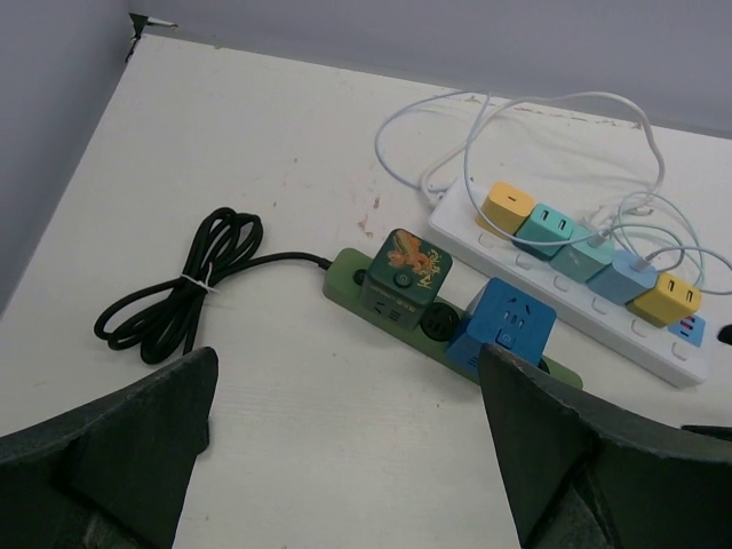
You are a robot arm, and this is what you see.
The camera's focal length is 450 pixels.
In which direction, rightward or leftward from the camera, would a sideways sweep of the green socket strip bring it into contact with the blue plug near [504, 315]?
rightward
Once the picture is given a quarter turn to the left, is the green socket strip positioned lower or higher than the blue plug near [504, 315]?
lower
